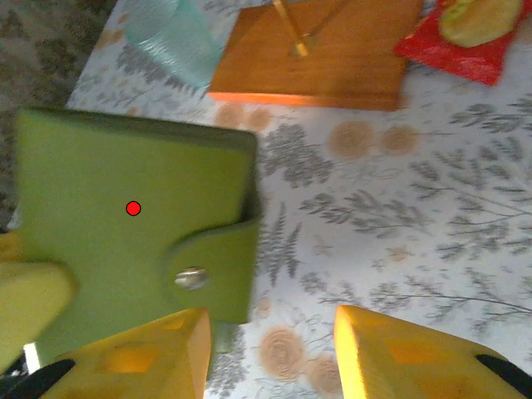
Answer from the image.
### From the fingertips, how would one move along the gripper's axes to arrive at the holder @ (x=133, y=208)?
left by 0.047 m / up by 0.022 m / forward by 0.030 m

